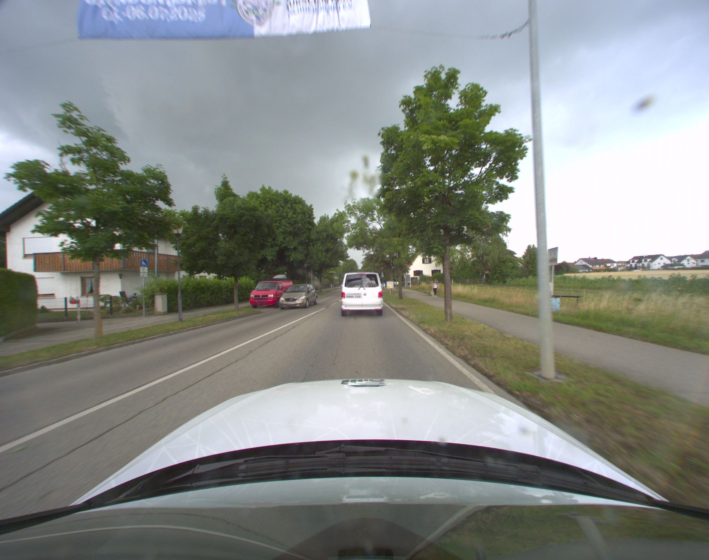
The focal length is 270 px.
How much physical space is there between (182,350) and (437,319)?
26.2 ft

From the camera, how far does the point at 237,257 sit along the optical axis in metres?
13.5

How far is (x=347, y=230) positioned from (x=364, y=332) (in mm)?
12245

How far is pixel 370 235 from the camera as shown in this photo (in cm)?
1893

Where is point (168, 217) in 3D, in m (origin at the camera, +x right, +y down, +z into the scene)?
(-6.43, -2.02, 8.91)

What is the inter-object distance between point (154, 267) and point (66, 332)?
997cm

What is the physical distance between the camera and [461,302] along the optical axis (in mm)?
18513

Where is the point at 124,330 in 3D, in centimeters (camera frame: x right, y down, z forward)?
(-893, 197, 1008)

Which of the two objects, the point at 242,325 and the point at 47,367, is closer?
the point at 47,367

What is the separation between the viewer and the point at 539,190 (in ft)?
13.4

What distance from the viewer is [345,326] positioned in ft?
30.0

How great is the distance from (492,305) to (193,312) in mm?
17651

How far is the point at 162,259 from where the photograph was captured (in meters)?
19.6

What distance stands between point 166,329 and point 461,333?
1029 centimetres

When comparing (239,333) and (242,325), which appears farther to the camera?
(242,325)

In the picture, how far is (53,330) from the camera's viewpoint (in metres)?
11.1

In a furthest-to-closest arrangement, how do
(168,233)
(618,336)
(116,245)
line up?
1. (168,233)
2. (116,245)
3. (618,336)

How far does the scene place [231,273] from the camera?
44.4 feet

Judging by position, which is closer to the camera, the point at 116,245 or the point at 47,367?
the point at 47,367

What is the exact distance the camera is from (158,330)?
957 cm

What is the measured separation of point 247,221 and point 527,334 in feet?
40.0

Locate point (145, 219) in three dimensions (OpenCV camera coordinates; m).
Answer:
(-6.82, -1.86, 8.45)

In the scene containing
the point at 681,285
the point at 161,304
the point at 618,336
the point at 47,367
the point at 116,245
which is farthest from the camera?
the point at 681,285
